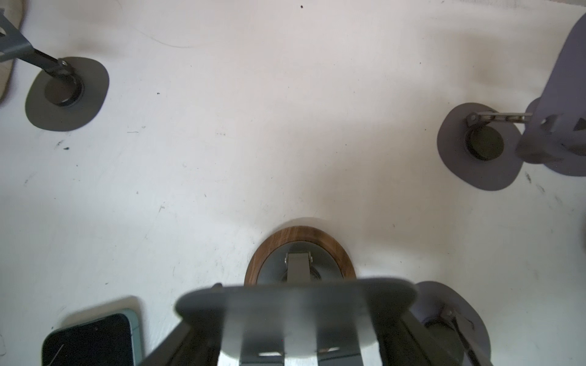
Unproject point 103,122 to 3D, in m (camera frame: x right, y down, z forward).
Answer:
(-0.203, -0.056, 0.215)

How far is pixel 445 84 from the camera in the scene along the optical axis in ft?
0.745

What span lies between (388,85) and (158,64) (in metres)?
0.258

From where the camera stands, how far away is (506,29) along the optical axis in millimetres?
245

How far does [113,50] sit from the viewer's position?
9.22 inches

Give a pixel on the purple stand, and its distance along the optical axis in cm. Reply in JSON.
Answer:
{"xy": [443, 301], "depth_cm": 17.6}

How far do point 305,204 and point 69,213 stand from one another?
0.731 feet

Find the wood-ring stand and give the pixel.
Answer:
(300, 253)

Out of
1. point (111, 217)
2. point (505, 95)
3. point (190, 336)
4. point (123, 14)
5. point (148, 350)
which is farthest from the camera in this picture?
point (123, 14)

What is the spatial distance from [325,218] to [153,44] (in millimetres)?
267

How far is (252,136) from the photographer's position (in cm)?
21.2

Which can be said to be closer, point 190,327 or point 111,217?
point 190,327

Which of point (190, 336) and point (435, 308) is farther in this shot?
point (435, 308)

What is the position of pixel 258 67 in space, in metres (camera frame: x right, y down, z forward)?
(-0.044, -0.118, 0.231)

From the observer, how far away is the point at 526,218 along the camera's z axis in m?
0.194

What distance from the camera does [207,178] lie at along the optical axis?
0.663 ft

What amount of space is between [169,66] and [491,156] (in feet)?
1.147

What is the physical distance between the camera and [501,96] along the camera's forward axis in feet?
0.735

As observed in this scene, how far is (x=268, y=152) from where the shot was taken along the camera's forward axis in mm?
209
